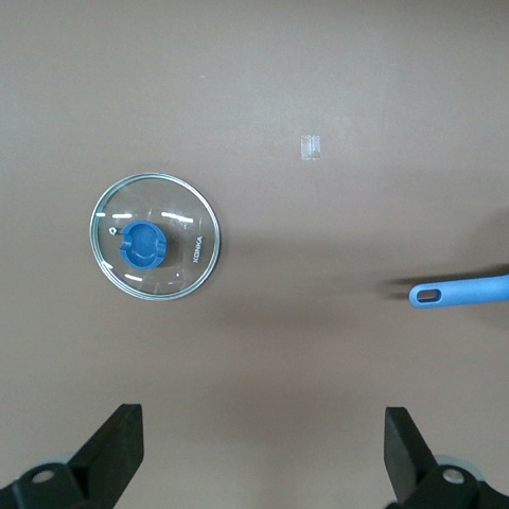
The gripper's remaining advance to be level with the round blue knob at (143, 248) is 34.1 cm.
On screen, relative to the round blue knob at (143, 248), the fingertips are lower.
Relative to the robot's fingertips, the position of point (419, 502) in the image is lower.
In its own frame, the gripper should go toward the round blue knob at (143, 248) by 17.1 cm left and 4.5 cm up.
